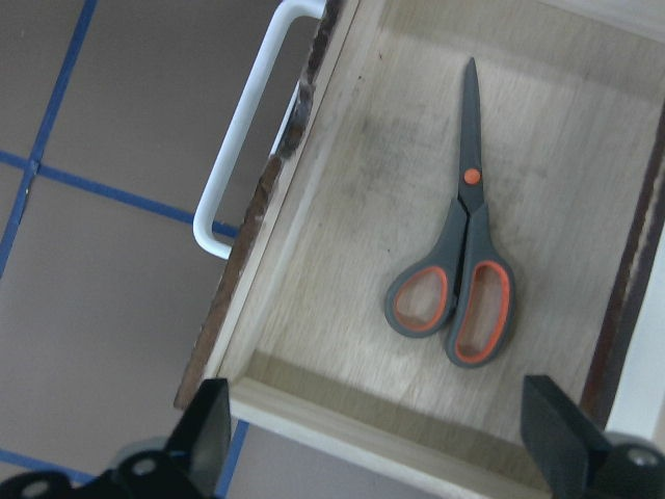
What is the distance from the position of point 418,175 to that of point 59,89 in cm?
33.0

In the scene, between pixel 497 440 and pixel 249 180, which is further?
pixel 249 180

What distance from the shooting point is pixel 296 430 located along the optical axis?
0.27 metres

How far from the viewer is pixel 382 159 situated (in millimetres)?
312

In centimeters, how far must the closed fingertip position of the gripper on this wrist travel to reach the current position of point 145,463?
8.0

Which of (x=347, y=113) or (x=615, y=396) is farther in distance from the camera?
(x=347, y=113)

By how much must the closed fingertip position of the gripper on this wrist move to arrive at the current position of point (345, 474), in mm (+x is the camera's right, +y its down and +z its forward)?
(-5, 139, 259)

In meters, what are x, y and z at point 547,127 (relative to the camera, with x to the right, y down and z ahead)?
(0.136, -0.079, 0.312)

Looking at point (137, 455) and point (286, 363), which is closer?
point (137, 455)

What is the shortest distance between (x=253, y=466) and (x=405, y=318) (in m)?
0.22

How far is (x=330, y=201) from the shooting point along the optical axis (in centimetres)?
30.8

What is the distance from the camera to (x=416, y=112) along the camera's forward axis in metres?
0.32

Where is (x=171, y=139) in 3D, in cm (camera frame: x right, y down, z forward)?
(-14.7, -9.6, 42.6)

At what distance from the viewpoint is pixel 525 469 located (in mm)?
291

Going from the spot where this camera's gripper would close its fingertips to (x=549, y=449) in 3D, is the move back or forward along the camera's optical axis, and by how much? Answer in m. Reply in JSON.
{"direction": "back", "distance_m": 0.031}

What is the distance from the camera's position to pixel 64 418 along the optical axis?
16.00 inches

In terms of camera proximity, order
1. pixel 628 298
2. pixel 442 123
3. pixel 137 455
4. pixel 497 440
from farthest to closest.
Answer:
1. pixel 442 123
2. pixel 497 440
3. pixel 628 298
4. pixel 137 455

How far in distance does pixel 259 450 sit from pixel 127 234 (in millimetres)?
220

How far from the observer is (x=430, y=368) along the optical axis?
0.972 feet

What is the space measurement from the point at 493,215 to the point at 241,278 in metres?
0.16

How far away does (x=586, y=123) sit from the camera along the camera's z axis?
12.31 inches

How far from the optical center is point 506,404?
0.29m

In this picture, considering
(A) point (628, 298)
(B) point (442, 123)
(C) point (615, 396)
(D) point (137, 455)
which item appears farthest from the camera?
(B) point (442, 123)

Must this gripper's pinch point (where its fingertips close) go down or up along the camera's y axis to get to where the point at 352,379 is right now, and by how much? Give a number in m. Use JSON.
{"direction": "down", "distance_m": 0.023}

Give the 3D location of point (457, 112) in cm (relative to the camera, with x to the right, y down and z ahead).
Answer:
(7.9, -8.9, 31.5)

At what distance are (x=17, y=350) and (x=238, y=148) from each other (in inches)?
11.20

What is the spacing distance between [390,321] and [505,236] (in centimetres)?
9.1
